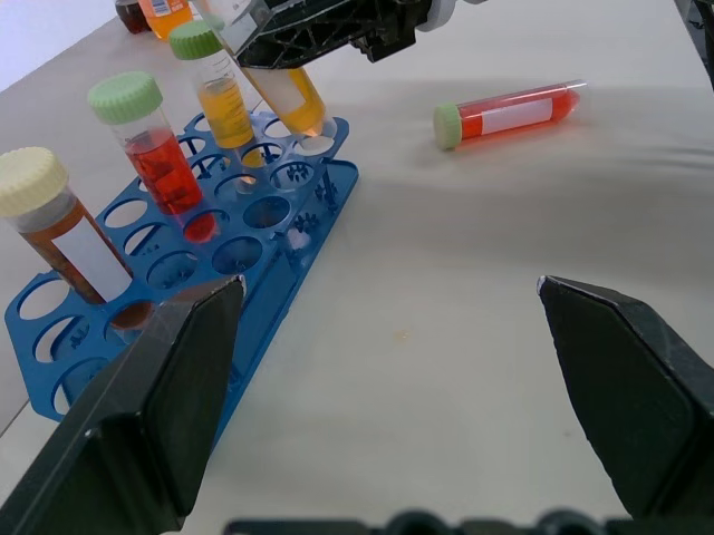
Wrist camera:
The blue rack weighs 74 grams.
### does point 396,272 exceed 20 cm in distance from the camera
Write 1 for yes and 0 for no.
1

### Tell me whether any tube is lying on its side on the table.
Yes, one is.

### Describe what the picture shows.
A robot's dark gripper jaws frame a pale table with a blue rack holding capped tubes of colored liquid, while another gripper holds a tube over the rack and a red tube lies to the right.

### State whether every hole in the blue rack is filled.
No, many are empty.

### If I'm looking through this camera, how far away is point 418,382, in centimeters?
21.6

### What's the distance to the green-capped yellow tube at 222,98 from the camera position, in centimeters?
28.5

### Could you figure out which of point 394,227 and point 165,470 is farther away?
point 394,227

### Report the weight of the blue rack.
74 grams

